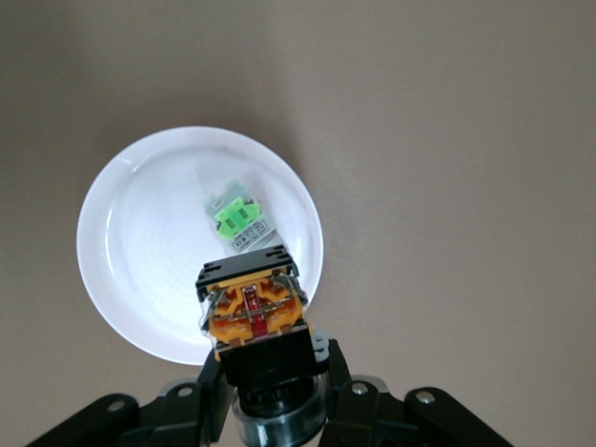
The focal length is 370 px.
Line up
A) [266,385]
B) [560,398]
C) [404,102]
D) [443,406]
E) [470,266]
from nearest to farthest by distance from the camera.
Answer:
[443,406] → [266,385] → [404,102] → [470,266] → [560,398]

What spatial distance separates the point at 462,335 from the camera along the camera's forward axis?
0.317 metres

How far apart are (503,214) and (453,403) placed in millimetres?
241

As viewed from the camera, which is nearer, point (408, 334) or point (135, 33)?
point (135, 33)

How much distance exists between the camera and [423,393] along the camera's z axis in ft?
0.356

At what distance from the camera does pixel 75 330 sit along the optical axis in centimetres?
30.1

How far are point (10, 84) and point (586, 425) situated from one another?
0.562 m

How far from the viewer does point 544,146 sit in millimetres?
295

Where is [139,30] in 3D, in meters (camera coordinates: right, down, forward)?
(-0.116, -0.142, 0.270)

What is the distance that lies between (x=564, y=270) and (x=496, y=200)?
8.9cm

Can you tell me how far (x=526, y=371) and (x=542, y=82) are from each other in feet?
0.811

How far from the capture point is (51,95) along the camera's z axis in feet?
0.898

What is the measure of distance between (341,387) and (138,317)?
226 millimetres

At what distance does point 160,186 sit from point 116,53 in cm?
10.2

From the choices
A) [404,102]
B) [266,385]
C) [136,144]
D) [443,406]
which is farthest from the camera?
[404,102]

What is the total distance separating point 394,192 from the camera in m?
0.296

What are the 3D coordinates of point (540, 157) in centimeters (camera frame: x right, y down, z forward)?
(19.7, -5.4, 29.6)

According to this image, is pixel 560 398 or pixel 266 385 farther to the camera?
pixel 560 398

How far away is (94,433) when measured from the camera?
0.315 feet

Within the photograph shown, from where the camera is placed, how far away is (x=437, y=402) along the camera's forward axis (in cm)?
10.5

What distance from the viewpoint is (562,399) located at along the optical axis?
33.0 centimetres

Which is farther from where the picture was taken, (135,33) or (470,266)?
(470,266)

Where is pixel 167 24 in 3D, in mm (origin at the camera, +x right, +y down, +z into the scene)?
(-96, -146, 270)
